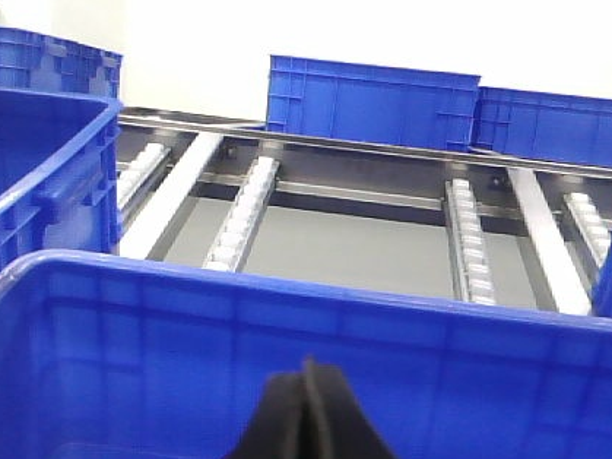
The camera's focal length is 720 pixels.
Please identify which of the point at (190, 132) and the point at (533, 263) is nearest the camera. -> point at (533, 263)
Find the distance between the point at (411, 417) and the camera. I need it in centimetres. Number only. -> 49.6
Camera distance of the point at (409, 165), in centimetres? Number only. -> 113.0
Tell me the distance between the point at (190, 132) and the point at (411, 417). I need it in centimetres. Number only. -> 74.8
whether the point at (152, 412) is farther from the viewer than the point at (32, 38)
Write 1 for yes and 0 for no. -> 0
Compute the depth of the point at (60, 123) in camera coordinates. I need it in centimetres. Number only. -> 78.4
